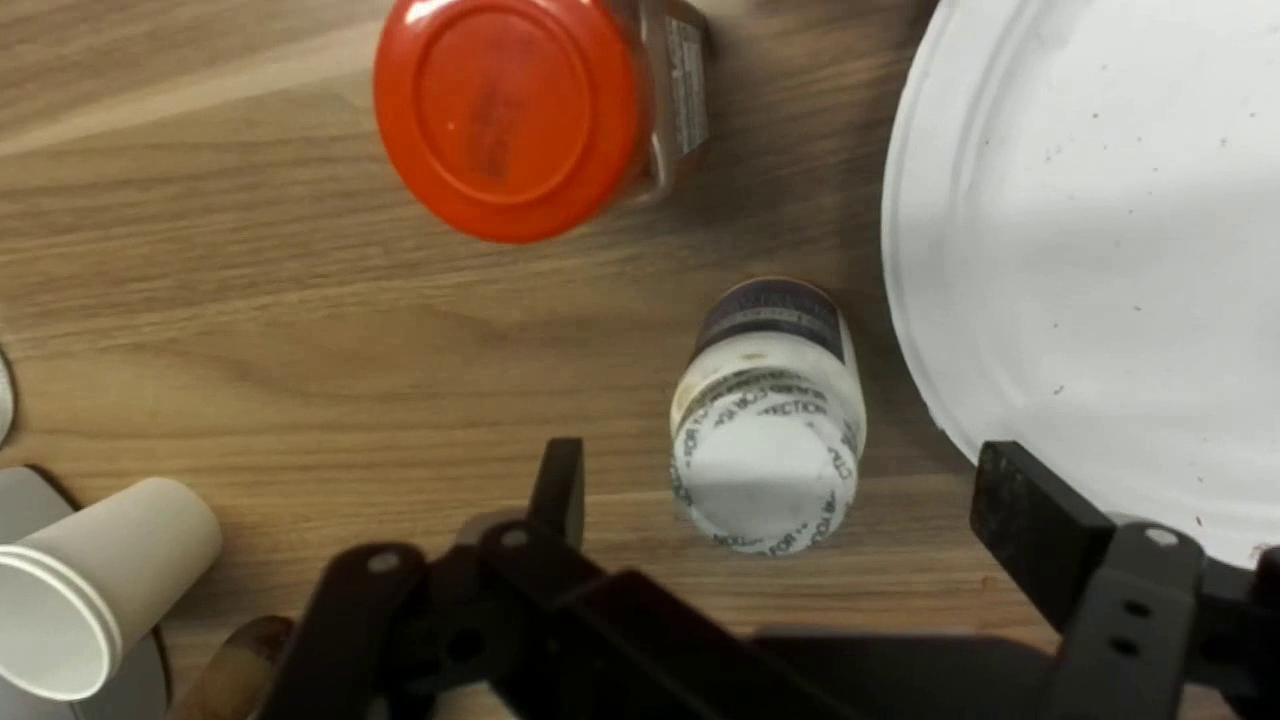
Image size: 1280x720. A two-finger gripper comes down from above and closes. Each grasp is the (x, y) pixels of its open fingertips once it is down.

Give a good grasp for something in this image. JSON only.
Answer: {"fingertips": [[635, 391], [899, 428]]}

